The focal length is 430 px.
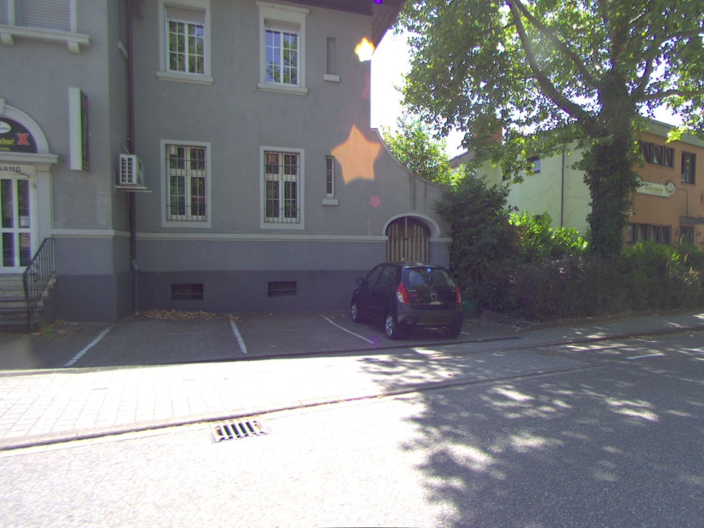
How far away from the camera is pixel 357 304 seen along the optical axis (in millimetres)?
10951

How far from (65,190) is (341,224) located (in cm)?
662

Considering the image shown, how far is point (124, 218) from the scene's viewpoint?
11.3 m

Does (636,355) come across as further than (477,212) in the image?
No

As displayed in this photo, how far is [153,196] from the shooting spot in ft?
37.7

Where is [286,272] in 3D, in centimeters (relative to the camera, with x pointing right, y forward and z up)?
(-184, 1233, -24)

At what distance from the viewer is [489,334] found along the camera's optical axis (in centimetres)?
916

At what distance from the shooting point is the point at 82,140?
9.69 metres

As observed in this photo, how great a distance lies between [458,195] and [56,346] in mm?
10847

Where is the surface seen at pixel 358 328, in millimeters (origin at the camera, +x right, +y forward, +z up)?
(164, 9723, -1399)

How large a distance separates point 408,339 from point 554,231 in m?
10.9

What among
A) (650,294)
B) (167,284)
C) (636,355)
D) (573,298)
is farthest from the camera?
(650,294)

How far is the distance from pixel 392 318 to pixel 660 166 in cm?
1787

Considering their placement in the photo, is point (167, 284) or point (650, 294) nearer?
point (167, 284)

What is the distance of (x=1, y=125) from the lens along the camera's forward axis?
375 inches

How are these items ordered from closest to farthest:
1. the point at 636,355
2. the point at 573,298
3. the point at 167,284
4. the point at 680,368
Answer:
the point at 680,368, the point at 636,355, the point at 573,298, the point at 167,284

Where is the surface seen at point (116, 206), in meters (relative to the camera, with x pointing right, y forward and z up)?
(-5.57, 10.58, 1.32)

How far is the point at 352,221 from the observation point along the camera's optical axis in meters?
12.8

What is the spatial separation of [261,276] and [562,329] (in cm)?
779

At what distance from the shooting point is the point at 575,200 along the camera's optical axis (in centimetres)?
1897

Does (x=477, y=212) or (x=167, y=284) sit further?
(x=477, y=212)

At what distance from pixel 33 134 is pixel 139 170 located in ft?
7.31

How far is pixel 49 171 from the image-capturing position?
9.59 meters
